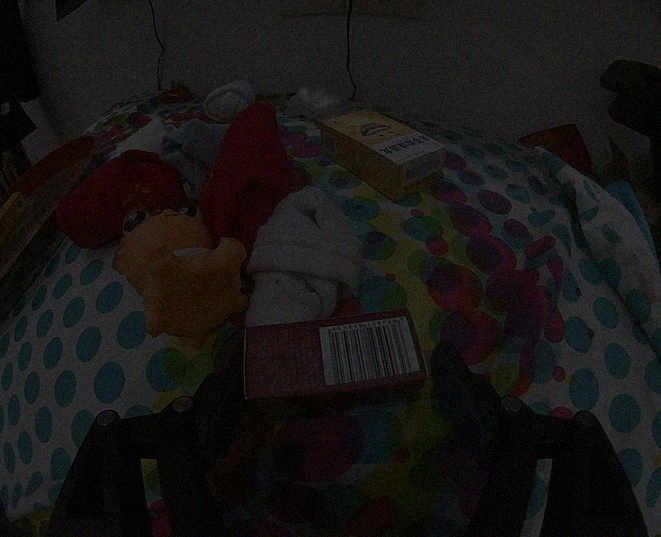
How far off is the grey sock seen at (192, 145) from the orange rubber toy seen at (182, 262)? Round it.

They're about 4 in apart.

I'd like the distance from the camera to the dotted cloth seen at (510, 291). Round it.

Around 5 in.

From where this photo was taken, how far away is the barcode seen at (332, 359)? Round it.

4 in.

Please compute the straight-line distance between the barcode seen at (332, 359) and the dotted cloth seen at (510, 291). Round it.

Best guess: 4 in.

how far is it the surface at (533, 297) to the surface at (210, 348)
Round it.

I'd say 6 in.

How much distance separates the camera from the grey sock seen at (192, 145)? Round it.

Roughly 6 in.

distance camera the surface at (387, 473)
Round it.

Looks like 3 in.

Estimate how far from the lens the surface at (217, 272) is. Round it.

Its depth is about 4 in.

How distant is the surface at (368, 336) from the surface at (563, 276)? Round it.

Just about 5 in.

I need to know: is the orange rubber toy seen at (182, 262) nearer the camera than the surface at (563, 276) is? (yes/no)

yes

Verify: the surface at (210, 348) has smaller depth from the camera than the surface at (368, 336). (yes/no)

no

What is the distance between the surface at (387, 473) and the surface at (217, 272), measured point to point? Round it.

Just about 4 in.

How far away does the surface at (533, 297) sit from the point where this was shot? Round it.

Looks like 4 in.

